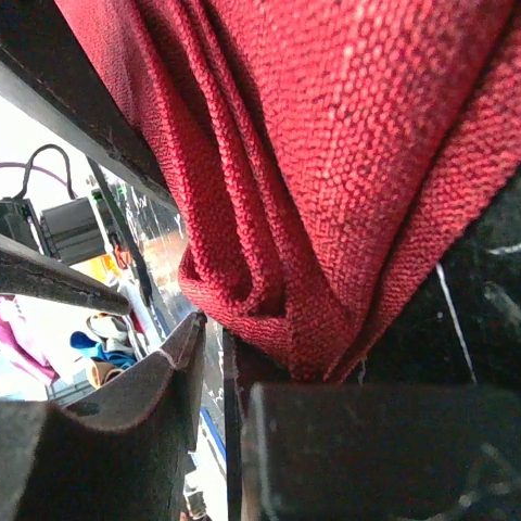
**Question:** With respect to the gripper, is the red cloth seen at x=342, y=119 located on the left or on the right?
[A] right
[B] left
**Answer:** [A]

